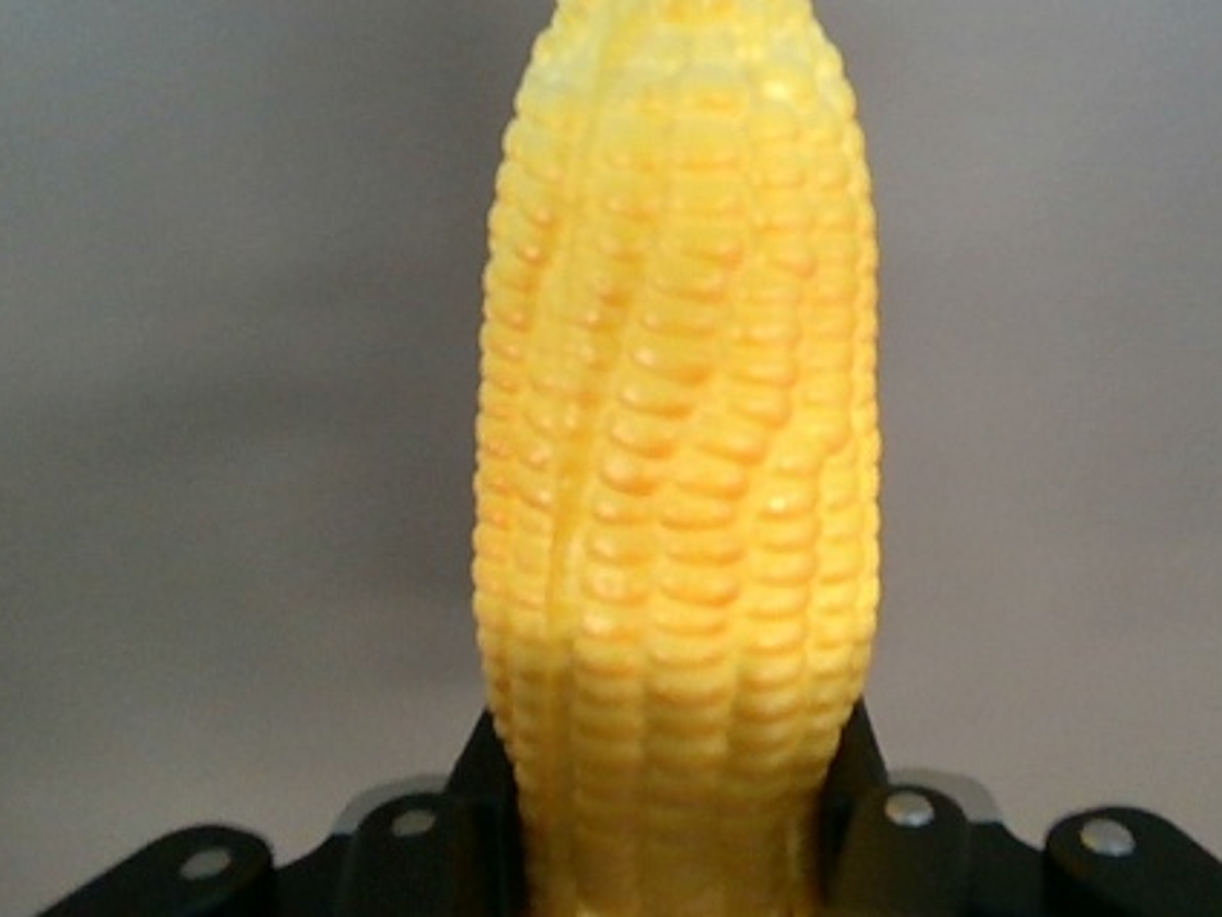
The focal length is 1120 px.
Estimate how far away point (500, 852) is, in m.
0.123
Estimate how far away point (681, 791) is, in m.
0.123
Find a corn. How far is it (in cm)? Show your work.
Position in the image: (675, 474)
Endpoints: (482, 360), (874, 360)
Span in pixels = 874 - 482 = 392 px
Actual span ≈ 4.4 cm
Depth = focal length * actual span / span in pixels = 1120 * 4.4 / 392 = 12.6 cm
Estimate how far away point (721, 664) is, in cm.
12.0
